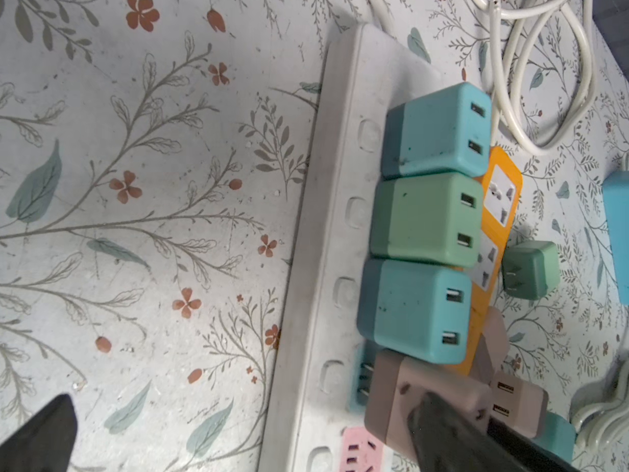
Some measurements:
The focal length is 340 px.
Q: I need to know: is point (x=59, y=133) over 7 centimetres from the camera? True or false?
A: true
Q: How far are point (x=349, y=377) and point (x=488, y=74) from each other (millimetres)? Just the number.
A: 281
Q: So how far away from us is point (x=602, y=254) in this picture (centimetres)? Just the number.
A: 51
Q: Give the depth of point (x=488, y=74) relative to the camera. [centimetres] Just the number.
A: 34
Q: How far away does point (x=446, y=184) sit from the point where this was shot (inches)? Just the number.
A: 7
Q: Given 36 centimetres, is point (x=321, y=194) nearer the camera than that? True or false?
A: true
